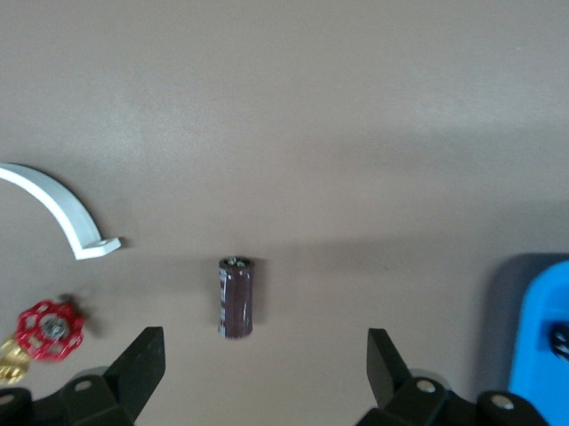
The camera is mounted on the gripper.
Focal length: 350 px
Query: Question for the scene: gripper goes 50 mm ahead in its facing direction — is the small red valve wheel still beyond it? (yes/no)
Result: Yes.
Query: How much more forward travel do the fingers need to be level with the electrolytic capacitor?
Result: 106 mm.
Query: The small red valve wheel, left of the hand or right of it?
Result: Left.
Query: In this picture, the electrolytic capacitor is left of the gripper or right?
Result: Left.
